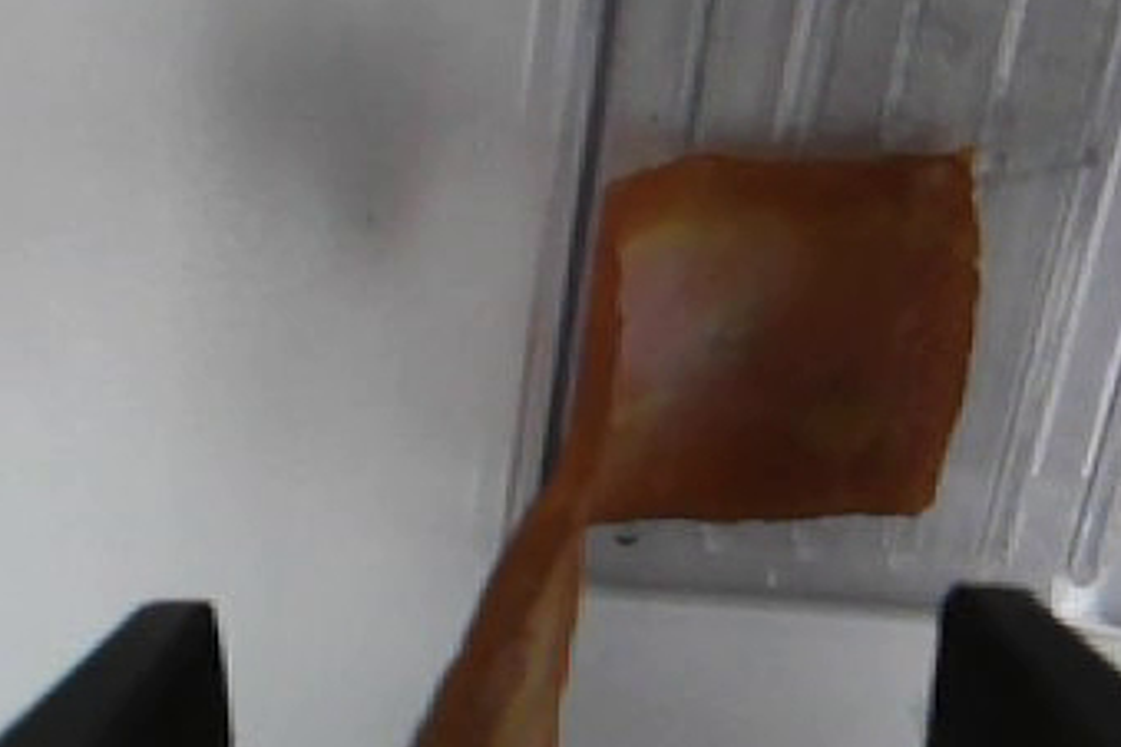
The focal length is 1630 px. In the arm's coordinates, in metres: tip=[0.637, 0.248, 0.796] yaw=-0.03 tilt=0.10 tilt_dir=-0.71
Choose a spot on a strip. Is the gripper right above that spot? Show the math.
Strip: pixel (778, 338)
Spot straight below the gripper: (520, 322)
Gap right in the image ≈ 0.027 m
Gap up in the image ≈ 0.001 m
Image right, in the arm's axes = (cos(yaw), sin(yaw)) = (cos(-0.03), sin(-0.03)) = (1.000, -0.030)
Image up, in the arm's axes = (-sin(yaw), cos(yaw)) = (0.030, 1.000)
Move = gap right × image right + gap up × image up = 0.027 × (1.000, -0.030) + 0.001 × (0.030, 1.000) = (0.027, 0.000) m
Goal = tip + move = (0.637, 0.248) + (0.027, 0.000) = (0.664, 0.248) m
Length of the move = √(0.027² + 0.000²) = 0.027 m
Lined up (within 0.02 m)? 0.027 ≥ 0.02, so no
